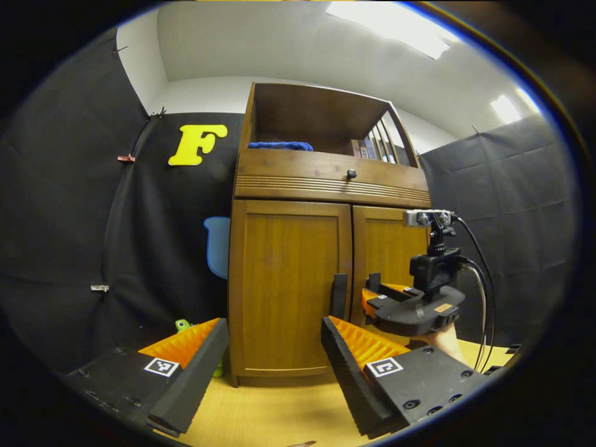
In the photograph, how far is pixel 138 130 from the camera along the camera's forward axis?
73.7cm

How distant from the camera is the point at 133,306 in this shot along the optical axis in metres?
0.610

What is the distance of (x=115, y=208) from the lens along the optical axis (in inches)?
24.59

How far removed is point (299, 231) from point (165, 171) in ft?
2.663

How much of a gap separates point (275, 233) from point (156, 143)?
3.157ft

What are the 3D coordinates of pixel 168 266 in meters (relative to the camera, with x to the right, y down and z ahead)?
(-0.581, 0.225, 0.743)

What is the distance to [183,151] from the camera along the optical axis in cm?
85.4

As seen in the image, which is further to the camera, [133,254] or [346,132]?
[346,132]

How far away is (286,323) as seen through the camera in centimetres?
41.3

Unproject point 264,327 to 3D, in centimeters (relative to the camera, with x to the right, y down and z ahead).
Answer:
(-7.2, 27.6, 40.1)

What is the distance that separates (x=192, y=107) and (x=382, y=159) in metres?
1.688

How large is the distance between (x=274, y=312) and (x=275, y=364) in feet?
0.616

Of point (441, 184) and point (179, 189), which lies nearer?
point (179, 189)

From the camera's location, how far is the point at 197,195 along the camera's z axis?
844mm

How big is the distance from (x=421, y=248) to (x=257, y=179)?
51.0 cm

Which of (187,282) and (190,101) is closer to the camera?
(187,282)

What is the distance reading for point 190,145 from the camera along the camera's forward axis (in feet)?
2.872

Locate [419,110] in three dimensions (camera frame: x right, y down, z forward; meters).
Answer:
(1.738, -1.737, 1.909)

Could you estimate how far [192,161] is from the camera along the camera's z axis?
859 mm

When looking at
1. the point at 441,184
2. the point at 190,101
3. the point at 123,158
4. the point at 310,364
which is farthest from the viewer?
the point at 190,101

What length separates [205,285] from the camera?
790 mm

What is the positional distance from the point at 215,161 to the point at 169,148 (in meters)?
0.292

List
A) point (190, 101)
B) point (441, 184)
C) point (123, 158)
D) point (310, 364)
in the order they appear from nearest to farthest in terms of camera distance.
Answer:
point (310, 364), point (123, 158), point (441, 184), point (190, 101)
